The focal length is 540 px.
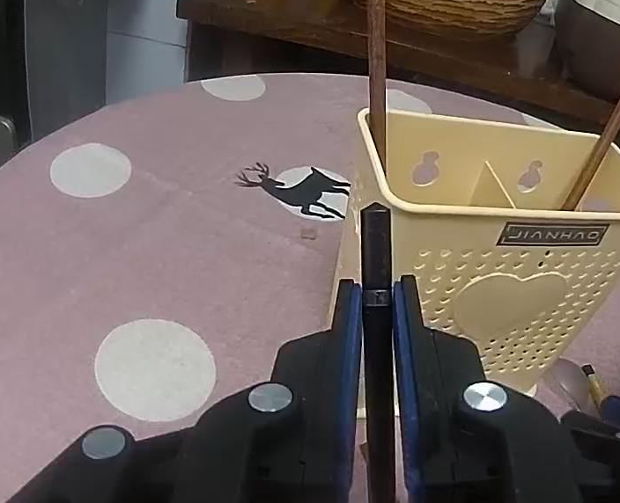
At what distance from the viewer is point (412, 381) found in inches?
3.46

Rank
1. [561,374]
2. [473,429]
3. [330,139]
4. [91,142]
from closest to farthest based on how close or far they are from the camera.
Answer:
[473,429] → [561,374] → [91,142] → [330,139]

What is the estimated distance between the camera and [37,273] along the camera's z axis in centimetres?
32.5

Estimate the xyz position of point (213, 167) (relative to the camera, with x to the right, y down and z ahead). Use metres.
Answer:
(-0.080, -0.067, 0.438)

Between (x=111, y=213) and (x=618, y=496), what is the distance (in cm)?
37.2

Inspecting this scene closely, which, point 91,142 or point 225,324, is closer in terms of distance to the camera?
point 225,324

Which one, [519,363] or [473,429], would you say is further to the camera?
[519,363]

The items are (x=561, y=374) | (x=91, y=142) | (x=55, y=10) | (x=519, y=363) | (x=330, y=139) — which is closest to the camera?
(x=519, y=363)

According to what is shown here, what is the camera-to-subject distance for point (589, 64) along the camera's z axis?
0.675 m

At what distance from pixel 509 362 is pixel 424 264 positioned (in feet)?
0.360

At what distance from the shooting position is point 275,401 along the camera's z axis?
8.3 centimetres

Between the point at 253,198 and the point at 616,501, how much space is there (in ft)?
1.226

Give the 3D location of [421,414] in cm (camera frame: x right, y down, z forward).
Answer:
(1.6, 2.6, 8.0)

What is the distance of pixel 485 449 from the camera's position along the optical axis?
74mm

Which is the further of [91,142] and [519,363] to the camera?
[91,142]

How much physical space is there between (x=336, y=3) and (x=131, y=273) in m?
0.654

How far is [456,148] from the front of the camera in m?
0.252

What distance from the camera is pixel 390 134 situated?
0.243 m

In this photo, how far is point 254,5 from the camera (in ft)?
2.467

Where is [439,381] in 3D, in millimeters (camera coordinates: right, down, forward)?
(21, 23, 88)

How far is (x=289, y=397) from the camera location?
84 millimetres

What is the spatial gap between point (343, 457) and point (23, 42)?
77.9cm

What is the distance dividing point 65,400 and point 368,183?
201 mm
